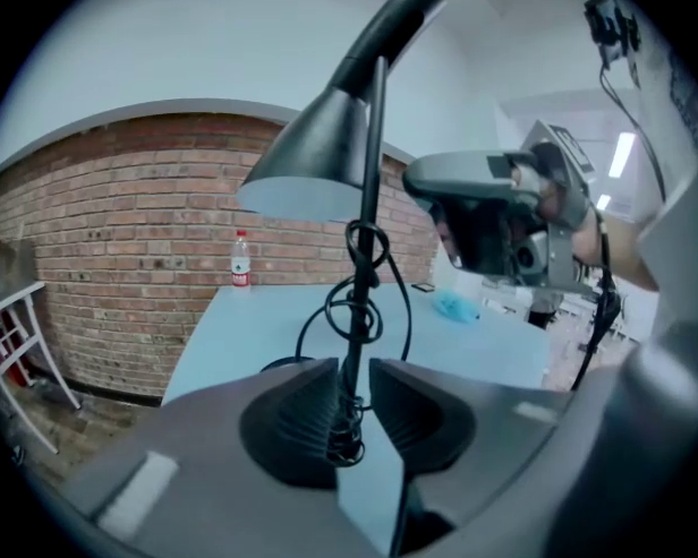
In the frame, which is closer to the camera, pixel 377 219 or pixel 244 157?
pixel 244 157

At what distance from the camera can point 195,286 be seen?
1.843ft

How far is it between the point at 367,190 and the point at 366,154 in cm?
3.3

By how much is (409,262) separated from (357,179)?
3.221ft

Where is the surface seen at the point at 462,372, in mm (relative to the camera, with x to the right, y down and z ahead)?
(266, 222, 327)

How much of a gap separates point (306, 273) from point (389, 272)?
0.472 meters

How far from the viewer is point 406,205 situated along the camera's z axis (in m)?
0.893

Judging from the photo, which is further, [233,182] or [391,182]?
[391,182]

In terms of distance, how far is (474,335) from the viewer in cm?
48.7

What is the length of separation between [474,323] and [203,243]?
43.23 inches

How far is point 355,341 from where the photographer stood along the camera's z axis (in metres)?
0.129

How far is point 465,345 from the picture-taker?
43.0 centimetres

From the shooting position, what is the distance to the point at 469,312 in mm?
571

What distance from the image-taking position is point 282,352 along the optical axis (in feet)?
1.117

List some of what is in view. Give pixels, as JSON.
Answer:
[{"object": "cord-wrapped stem", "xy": [371, 185]}]

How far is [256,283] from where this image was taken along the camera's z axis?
674mm

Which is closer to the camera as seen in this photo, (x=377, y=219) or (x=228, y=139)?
(x=228, y=139)

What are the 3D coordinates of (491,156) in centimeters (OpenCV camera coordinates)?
(9.4, -8.2, 7.8)
